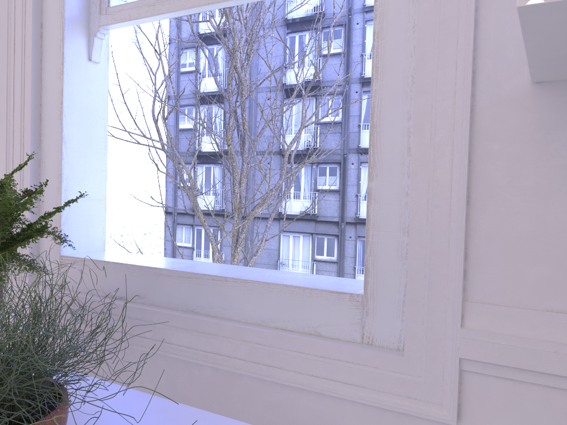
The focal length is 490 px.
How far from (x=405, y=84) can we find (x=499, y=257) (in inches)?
15.7

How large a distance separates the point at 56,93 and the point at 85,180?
0.29 meters

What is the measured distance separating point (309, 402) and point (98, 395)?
0.45 m

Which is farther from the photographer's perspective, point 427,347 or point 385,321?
point 385,321

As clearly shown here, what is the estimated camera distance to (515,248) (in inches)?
35.5

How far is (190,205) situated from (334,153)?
1.83 meters

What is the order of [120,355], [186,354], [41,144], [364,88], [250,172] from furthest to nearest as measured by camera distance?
[250,172] → [364,88] → [41,144] → [120,355] → [186,354]

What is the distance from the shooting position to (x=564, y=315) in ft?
2.82

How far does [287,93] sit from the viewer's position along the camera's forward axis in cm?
492

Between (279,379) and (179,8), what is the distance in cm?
108

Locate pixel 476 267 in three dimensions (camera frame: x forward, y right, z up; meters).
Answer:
(0.93, 0.37, -0.10)

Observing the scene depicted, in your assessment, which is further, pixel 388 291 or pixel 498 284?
pixel 388 291

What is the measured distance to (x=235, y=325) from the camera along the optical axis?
3.95 feet

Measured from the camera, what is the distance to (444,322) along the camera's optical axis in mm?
957

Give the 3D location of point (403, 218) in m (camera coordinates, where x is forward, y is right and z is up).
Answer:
(1.04, 0.25, -0.01)

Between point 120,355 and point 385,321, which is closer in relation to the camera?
point 385,321

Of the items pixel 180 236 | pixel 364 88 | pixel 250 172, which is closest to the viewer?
pixel 364 88

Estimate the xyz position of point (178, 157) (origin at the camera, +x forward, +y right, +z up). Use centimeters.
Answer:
(283, -60, 32)

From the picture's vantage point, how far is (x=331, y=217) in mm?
4704

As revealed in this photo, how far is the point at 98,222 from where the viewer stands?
170 cm

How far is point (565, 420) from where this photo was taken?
0.87m

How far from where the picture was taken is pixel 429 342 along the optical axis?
0.97m

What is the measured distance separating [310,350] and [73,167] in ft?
3.31
